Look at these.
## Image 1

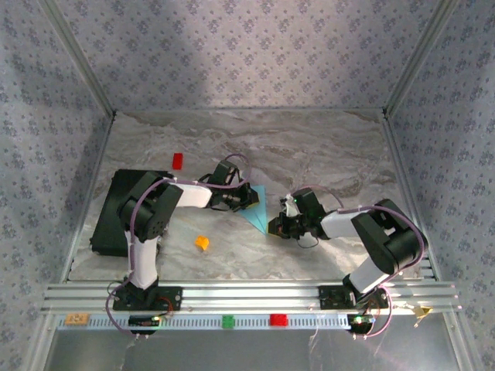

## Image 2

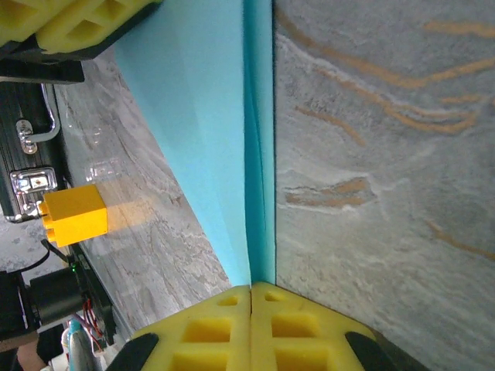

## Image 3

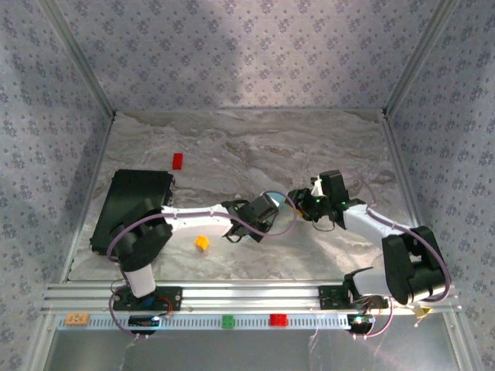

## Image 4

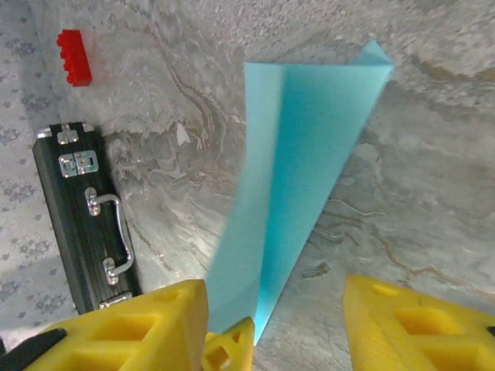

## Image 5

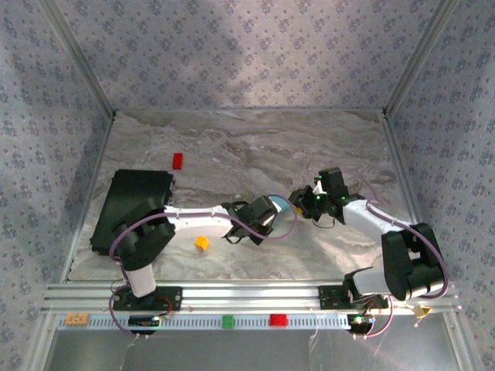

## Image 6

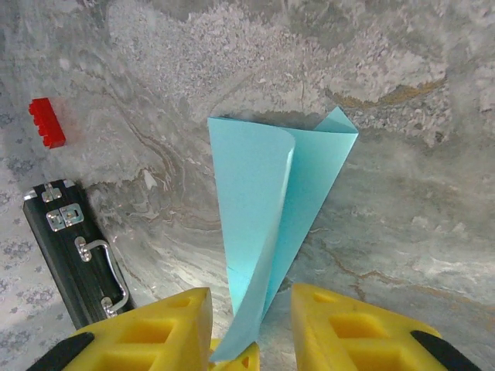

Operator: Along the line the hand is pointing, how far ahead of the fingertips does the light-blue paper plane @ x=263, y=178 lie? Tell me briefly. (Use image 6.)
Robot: 7.3 centimeters forward.
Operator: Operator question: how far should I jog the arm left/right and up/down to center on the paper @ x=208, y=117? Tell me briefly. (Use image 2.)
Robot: It needs 1.3 centimeters left and 5.1 centimeters up.
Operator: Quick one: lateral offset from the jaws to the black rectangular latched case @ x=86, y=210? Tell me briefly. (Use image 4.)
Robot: Close to 23.5 centimeters left.
